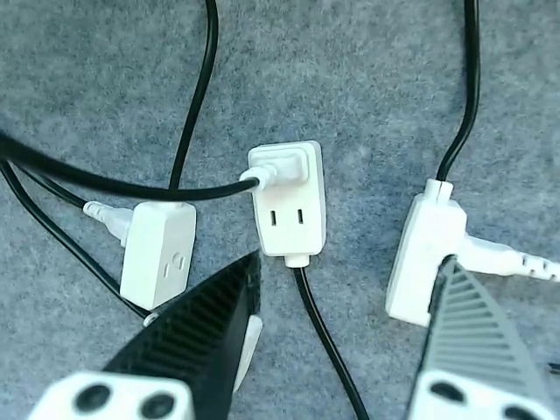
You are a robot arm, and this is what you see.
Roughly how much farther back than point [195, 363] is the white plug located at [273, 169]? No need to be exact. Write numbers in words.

five centimetres

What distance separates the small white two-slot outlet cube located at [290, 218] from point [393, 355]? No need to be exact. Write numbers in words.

eight centimetres

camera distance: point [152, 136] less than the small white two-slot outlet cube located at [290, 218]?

nope

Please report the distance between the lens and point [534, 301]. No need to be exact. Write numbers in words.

seventeen centimetres

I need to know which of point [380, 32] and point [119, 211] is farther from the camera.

point [119, 211]

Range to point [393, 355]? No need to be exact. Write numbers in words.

nineteen centimetres

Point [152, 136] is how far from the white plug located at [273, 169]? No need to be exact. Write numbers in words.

nine centimetres

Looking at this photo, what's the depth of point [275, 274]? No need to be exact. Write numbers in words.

nineteen centimetres

